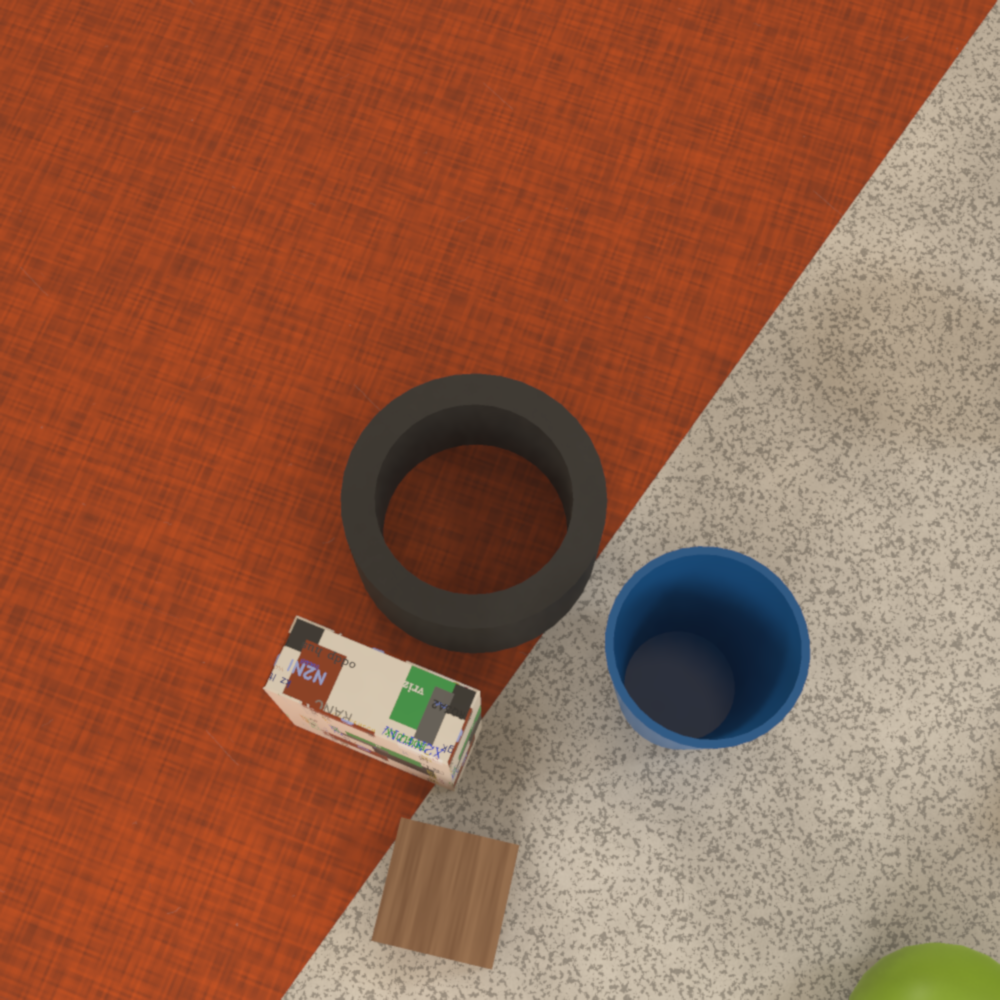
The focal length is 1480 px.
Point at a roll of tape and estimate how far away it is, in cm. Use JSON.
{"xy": [458, 424], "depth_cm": 59.8}
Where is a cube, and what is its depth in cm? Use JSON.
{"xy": [445, 893], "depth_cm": 52.8}
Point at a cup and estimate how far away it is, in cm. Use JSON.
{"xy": [706, 649], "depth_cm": 59.5}
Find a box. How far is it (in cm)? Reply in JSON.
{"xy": [376, 703], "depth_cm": 50.4}
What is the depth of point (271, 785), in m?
0.583
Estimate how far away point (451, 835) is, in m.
0.534
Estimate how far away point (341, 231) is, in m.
0.653
